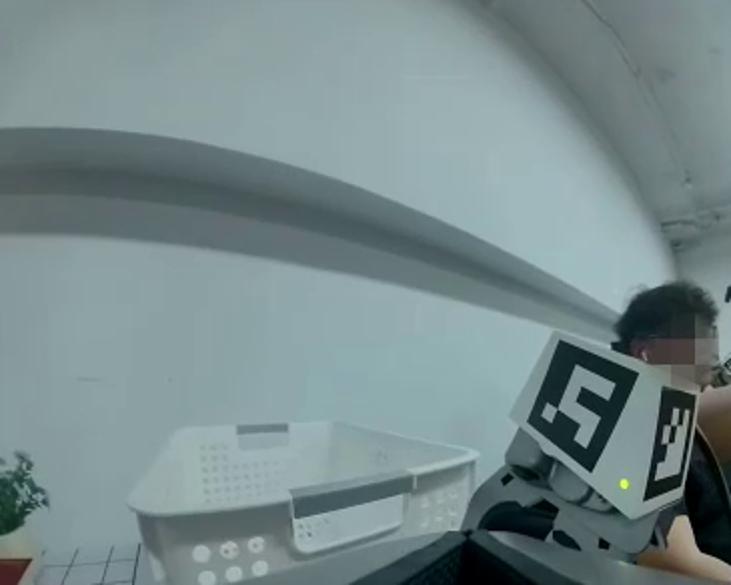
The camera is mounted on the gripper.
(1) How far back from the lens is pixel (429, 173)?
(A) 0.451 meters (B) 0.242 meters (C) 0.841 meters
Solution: C
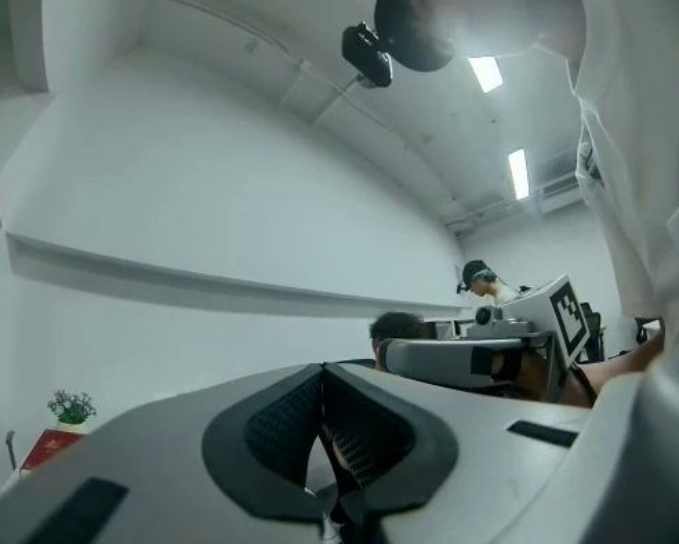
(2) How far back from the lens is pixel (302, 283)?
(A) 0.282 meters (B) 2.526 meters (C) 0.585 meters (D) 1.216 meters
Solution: D
